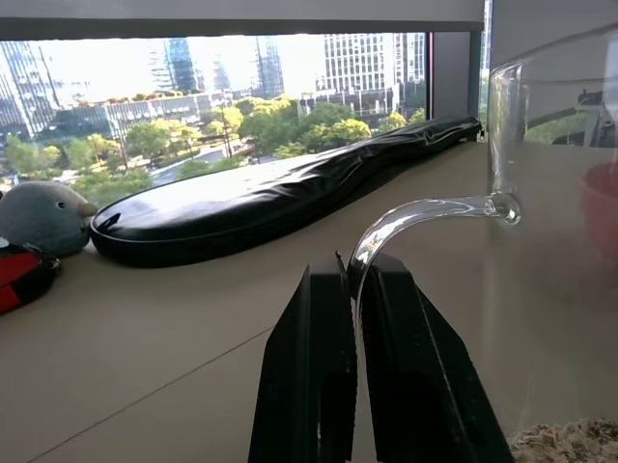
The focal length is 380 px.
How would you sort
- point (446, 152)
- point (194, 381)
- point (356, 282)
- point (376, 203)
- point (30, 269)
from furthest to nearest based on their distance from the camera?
point (446, 152) → point (376, 203) → point (30, 269) → point (194, 381) → point (356, 282)

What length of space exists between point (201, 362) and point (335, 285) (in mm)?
136

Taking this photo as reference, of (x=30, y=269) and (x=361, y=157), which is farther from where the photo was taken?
(x=361, y=157)

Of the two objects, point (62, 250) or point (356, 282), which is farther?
point (62, 250)

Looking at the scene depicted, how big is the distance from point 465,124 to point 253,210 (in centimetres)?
40.5

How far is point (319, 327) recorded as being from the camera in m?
0.065

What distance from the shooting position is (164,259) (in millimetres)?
298

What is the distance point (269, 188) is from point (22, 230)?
20.9cm

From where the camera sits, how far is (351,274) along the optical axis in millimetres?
88

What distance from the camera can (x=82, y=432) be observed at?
15.2 centimetres

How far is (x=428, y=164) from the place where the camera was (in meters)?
0.502

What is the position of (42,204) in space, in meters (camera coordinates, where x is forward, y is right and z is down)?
(0.311, -0.226, -0.024)

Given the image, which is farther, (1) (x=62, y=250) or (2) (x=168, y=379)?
(1) (x=62, y=250)

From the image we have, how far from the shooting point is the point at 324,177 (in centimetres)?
36.8

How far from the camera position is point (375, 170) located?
42.8cm

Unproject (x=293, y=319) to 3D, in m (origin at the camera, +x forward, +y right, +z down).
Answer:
(0.070, -0.004, 0.016)

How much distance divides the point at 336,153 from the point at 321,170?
4.9 centimetres

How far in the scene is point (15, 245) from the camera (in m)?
0.299

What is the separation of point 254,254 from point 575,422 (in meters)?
0.229

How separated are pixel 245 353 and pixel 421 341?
14.0 centimetres

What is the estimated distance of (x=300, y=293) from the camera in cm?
7.5

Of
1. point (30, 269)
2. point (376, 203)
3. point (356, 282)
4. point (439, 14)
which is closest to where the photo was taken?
point (356, 282)

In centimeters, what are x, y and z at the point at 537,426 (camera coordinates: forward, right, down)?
(12.6, 7.5, 6.6)
